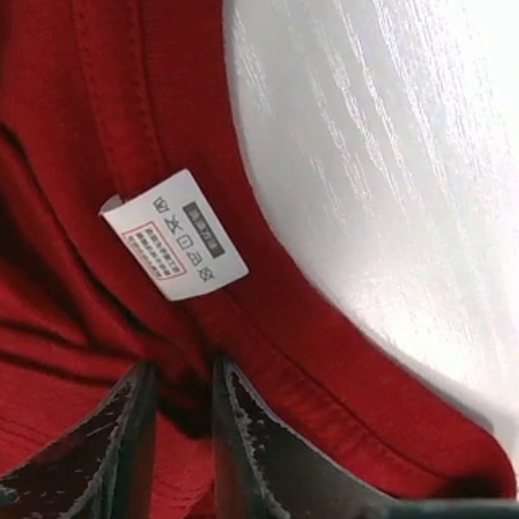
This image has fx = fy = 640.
Q: Does the white label at (x=176, y=233) span less than 0.8 cm in width? (yes/no)
A: No
Q: Image-space vertical direction needed to move the white label at (x=176, y=233) onto the collar at (x=181, y=375): up or down?
A: Down
